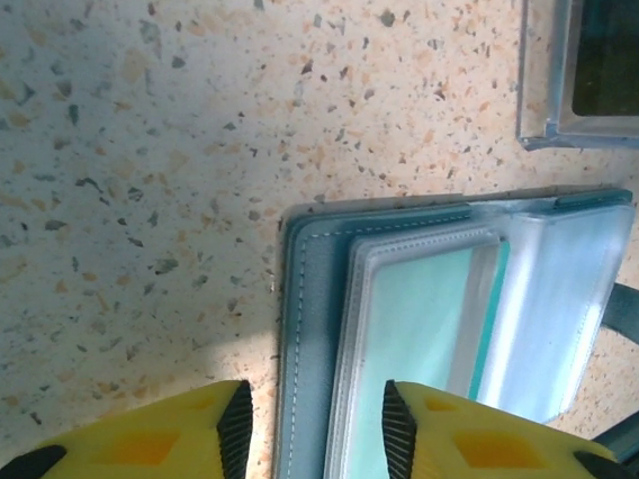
**Question:** Which is the closer of the two, the speckled table at [120, 142] or the teal-green card at [423, 333]?
**Answer:** The speckled table

**Question:** Which is the closer of the two, the card holder at [312, 344] or pixel [75, 224]?
**Answer:** Pixel [75, 224]

**Question:** between pixel [487, 87] and pixel [42, 346] which is further from camera
**Answer:** Pixel [487, 87]

**Question:** What is the distance between the camera and pixel [253, 174]? Roughly is fine. Don't use digits.
**Answer:** Nine centimetres

**Question:** Estimate how far from the lens pixel [330, 300] is. Roughly is fine. Don't use digits.
**Answer:** Ten centimetres

